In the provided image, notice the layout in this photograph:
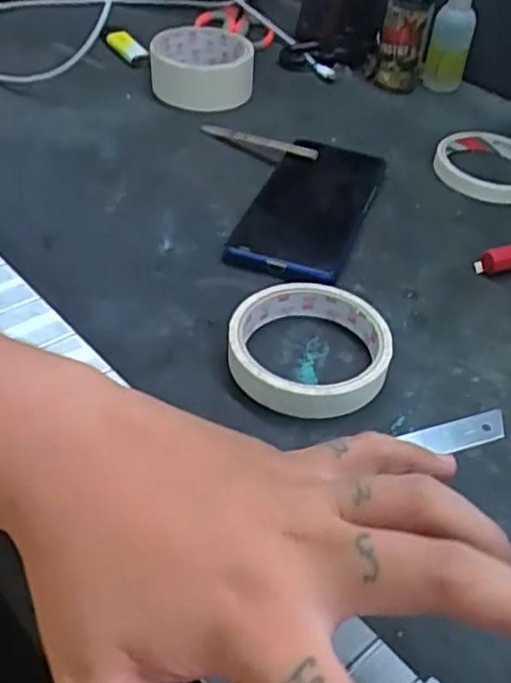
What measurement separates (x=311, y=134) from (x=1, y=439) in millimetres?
426

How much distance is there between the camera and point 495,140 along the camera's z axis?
1.919ft

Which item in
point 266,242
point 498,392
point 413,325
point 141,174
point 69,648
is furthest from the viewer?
point 141,174

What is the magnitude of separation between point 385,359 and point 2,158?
0.36m

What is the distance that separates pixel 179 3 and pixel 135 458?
68.4 centimetres

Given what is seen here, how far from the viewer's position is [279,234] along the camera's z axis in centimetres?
46.5

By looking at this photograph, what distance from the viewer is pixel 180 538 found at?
203mm

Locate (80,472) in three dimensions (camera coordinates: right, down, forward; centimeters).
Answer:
(-5.6, 4.2, 21.4)

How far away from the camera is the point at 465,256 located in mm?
479

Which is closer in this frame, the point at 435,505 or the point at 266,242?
the point at 435,505

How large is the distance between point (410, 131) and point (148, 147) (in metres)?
0.24

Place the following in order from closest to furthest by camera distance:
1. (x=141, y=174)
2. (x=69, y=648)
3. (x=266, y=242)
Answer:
(x=69, y=648), (x=266, y=242), (x=141, y=174)

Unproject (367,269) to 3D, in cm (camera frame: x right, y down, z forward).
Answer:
(7.7, -4.9, 45.7)

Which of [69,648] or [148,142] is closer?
[69,648]

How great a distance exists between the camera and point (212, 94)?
632 millimetres

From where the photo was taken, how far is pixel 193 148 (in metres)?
0.56

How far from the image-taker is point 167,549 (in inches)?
7.96

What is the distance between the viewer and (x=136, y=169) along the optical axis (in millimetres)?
531

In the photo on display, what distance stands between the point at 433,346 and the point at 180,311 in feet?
0.51

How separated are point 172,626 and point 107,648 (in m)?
0.02

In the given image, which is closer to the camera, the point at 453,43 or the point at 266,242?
the point at 266,242

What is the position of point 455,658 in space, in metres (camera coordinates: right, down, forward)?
(0.082, 0.130, 0.262)

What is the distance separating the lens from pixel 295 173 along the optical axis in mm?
518
